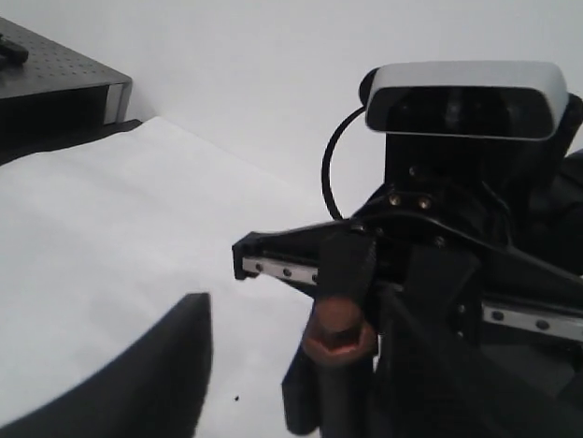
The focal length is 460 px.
distance from camera to the spot at (415, 405)? Write numbers in words. Nine centimetres.
Which is nearer to the camera, would you say: the spot at (74, 95) or the spot at (511, 326)? The spot at (511, 326).
What depth would a depth sensor at the camera report for the spot at (184, 368)? Write numbers in words. Nine centimetres.
How far away from the viewer does the spot at (353, 13) sit? Write numbers in words. Sixty-six centimetres.
What's the camera depth reading for the spot at (473, 289)? Write numbers in words. Sixteen centimetres.
